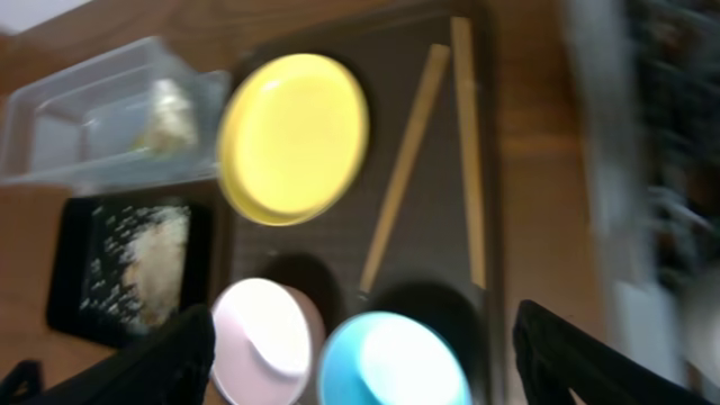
left or right to line up w/ the blue bowl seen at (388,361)? Answer in JSON.
Answer: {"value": "right"}
Tell me how much farther the gripper must advance to line up with the blue bowl. Measure in inches. Answer in JSON.
Answer: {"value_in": 6.2}
